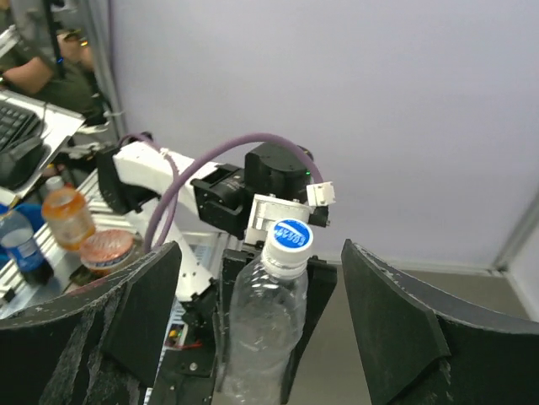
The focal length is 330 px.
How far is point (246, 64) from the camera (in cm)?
66.9
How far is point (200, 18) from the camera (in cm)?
62.5
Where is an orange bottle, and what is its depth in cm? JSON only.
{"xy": [64, 210], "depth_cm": 79.8}
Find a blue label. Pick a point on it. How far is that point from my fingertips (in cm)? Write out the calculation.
Where the fingertips would meet: at (261, 250), depth ≈ 14.9 cm
Blue label: at (292, 234), depth ≈ 21.5 cm
Forward = object depth - fingertip depth = 21.5 - 14.9 = 6.6 cm
Right of the fingertips ≈ 1.9 cm
Down from the fingertips ≈ -0.1 cm
Straight-line distance = √(forward² + right² + down²) = √(6.6² + 1.9² + (-0.1)²) = 6.9 cm
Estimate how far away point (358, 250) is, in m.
0.130
